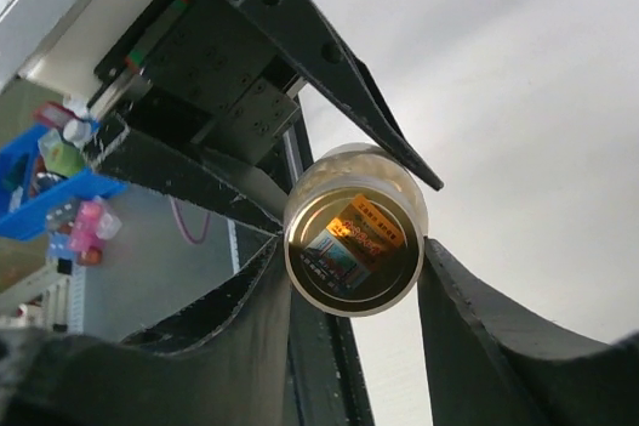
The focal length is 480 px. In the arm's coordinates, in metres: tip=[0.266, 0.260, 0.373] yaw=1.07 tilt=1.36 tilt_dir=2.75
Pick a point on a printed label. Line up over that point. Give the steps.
Printed label: pixel (361, 238)
Going straight down, the gripper lands at: (357, 247)
Offset right in the image ~ 0.010 m
Offset up in the image ~ -0.003 m
Image right, in the arm's axes = (cos(yaw), sin(yaw)) = (cos(1.07), sin(1.07)) = (0.480, 0.877)
Image up, in the arm's axes = (-sin(yaw), cos(yaw)) = (-0.877, 0.480)
Move = offset right * image right + offset up * image up = 0.010 * (0.480, 0.877) + (-0.003) * (-0.877, 0.480) = (0.007, 0.007) m
Target = tip + move = (0.266, 0.260) + (0.007, 0.007) = (0.273, 0.267) m
Distance to move = sqrt(0.007**2 + 0.007**2) = 0.010 m
Lined up before the move (within 0.02 m)? 0.010 < 0.02, so yes
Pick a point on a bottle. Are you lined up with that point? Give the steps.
Bottle: pixel (357, 214)
Going straight down, the gripper lands at: (357, 247)
Offset right in the image ~ 0.010 m
Offset up in the image ~ 0.003 m
Image right, in the arm's axes = (cos(yaw), sin(yaw)) = (cos(1.07), sin(1.07)) = (0.480, 0.877)
Image up, in the arm's axes = (-sin(yaw), cos(yaw)) = (-0.877, 0.480)
Move = offset right * image right + offset up * image up = 0.010 * (0.480, 0.877) + 0.003 * (-0.877, 0.480) = (0.002, 0.010) m
Target = tip + move = (0.266, 0.260) + (0.002, 0.010) = (0.268, 0.270) m
Distance to move = sqrt(0.002**2 + 0.010**2) = 0.010 m
Lined up (within 0.02 m)? 0.010 < 0.02, so yes
